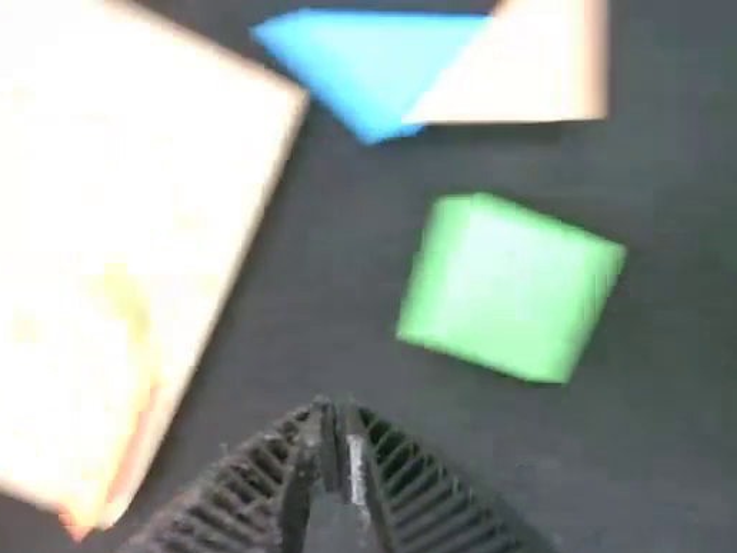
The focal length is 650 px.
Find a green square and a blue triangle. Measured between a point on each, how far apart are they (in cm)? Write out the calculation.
Green square: at (510, 282), depth ≈ 14.9 cm
Blue triangle: at (367, 63), depth ≈ 13.8 cm
Gap across the image ≈ 5.6 cm
Depth gap = 14.9 − 13.8 = 1.1 cm
Distance = √(gap across the image² + depth gap²) = √(5.6² + 1.1²) = 5.7 cm
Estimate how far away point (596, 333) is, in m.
0.163
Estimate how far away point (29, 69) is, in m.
0.143
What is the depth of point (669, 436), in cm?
17.2
